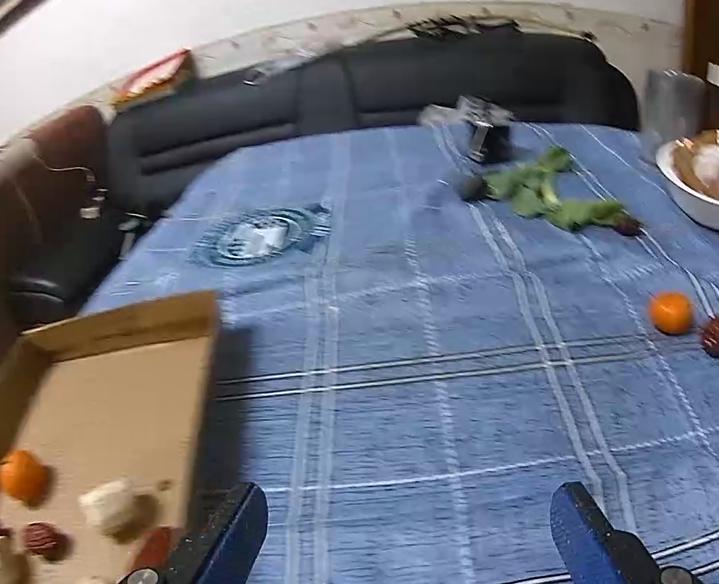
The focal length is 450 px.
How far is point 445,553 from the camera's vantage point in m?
0.179

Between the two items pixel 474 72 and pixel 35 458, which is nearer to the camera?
pixel 35 458

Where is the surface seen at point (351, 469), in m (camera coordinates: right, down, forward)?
(-0.006, 0.095, 0.228)

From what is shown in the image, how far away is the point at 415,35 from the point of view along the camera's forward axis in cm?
130.4

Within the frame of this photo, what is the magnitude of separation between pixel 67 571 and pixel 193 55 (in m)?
1.768

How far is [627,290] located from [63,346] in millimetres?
476

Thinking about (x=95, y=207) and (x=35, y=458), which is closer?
(x=35, y=458)

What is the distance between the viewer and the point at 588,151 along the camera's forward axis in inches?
21.85

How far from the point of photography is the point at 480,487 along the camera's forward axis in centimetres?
20.4

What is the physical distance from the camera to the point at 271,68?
132.1 cm

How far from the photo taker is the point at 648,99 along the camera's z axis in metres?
0.475

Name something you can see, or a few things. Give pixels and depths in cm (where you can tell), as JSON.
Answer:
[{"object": "cardboard tray", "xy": [122, 329], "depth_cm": 32.8}, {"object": "orange", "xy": [22, 476]}, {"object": "black sofa", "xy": [413, 90], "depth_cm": 125.8}]

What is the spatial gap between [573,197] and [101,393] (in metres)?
0.495

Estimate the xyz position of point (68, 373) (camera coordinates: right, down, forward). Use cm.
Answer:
(-25.3, 5.7, 32.1)

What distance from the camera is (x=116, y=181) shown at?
1489 millimetres

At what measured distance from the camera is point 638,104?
1.195m

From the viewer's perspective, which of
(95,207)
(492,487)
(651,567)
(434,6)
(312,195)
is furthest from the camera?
(95,207)

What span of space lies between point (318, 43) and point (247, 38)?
1.058 feet
